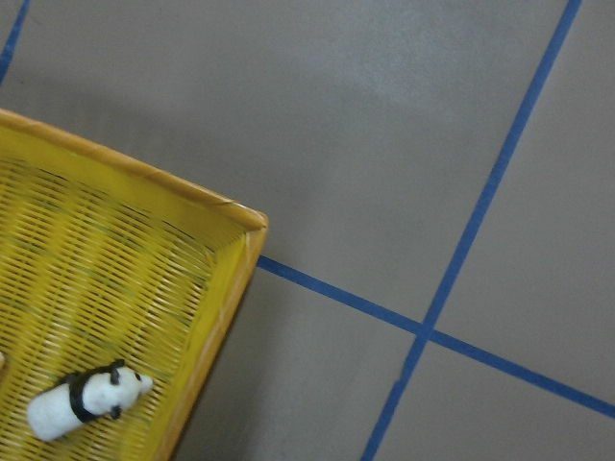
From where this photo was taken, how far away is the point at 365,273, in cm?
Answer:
The point at 365,273 sits about 35.7 cm away.
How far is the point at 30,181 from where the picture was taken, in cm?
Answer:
I'd say 35.1 cm.
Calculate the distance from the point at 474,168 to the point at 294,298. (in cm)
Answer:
About 17.7 cm, straight-line.
